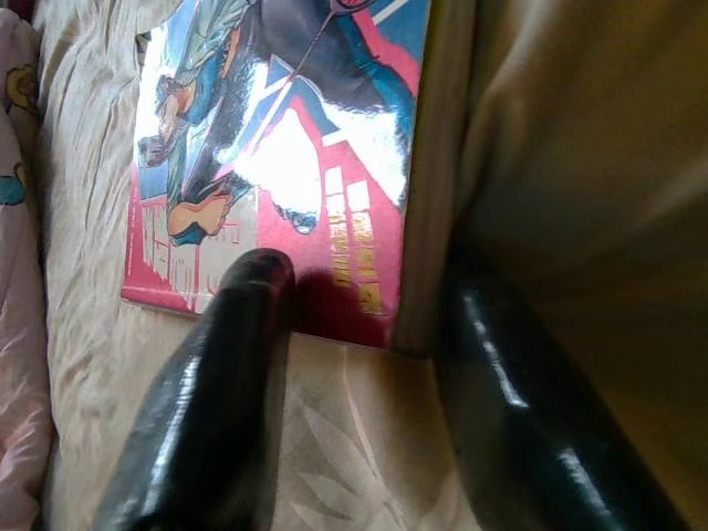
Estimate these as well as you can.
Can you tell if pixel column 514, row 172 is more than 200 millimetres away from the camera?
Nope.
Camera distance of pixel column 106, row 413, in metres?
0.25 metres.
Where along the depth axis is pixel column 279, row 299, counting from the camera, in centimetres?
8 centimetres.
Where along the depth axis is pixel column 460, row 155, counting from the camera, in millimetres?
85 millimetres.
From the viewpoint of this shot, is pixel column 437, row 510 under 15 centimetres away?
Yep.
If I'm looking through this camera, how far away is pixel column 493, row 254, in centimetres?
8 centimetres.
